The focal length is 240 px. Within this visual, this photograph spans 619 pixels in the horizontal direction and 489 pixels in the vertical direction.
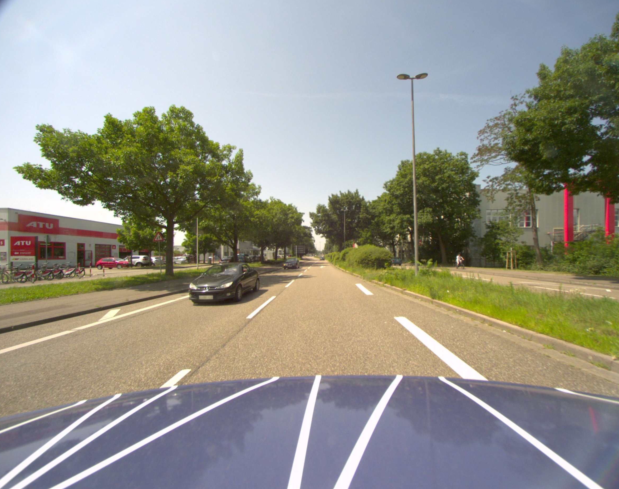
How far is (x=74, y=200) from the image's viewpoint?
11.9 metres

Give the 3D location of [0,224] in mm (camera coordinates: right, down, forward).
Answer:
(-34890, -2146, 28897)

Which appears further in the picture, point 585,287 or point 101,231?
point 101,231

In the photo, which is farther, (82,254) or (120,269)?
(82,254)

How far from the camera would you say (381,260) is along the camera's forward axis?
689 inches

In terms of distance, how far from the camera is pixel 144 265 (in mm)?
33054

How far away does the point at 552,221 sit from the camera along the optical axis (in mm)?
38510

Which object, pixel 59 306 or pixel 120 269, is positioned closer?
pixel 59 306

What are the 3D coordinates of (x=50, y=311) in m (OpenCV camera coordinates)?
(-8.05, 2.11, 7.74)

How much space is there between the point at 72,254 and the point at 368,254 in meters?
41.6

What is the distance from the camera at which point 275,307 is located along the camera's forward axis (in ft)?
25.7

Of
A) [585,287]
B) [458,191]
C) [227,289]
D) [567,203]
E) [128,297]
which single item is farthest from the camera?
[567,203]

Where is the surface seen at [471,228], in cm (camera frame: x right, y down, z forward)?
(2225, -212, 3190)

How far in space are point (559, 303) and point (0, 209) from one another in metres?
47.5

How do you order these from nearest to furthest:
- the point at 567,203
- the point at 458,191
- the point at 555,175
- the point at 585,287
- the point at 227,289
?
1. the point at 227,289
2. the point at 585,287
3. the point at 555,175
4. the point at 458,191
5. the point at 567,203

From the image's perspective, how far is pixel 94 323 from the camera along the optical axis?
22.3ft

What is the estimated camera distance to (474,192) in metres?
36.9

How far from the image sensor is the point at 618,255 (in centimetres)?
1934

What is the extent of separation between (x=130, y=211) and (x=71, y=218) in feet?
110

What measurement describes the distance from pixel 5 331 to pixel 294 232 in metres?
37.2

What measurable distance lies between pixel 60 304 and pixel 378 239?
66900 millimetres

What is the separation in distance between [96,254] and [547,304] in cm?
5143

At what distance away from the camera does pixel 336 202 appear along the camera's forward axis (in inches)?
1899
